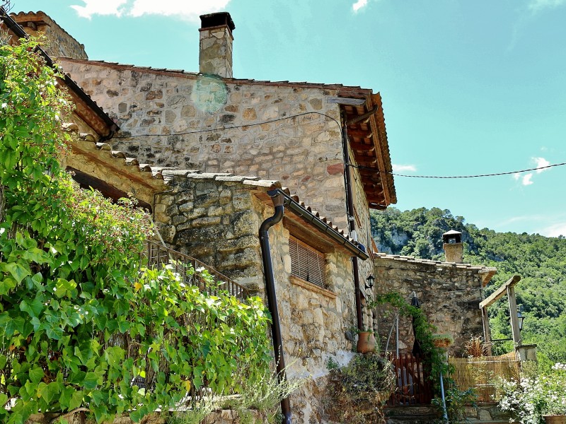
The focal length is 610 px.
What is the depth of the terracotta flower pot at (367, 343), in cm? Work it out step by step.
Endpoints: (366, 331), (366, 353)
Actual size ≈ 32.7 cm
Size in the image = 353 − 331 = 22 px
Distance = focal length × actual size ÷ size in the image = 610 × 32.7 ÷ 22 = 906.7 cm
